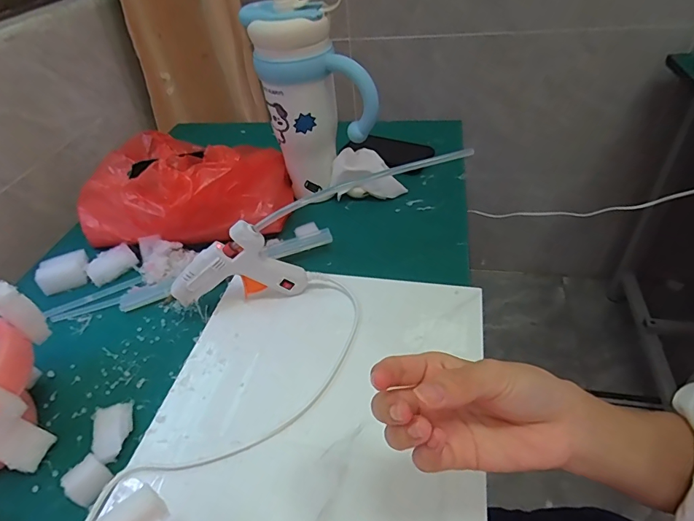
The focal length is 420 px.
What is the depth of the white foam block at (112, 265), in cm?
56.6
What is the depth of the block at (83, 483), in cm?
35.2
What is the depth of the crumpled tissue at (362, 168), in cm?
62.7
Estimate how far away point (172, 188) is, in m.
0.540
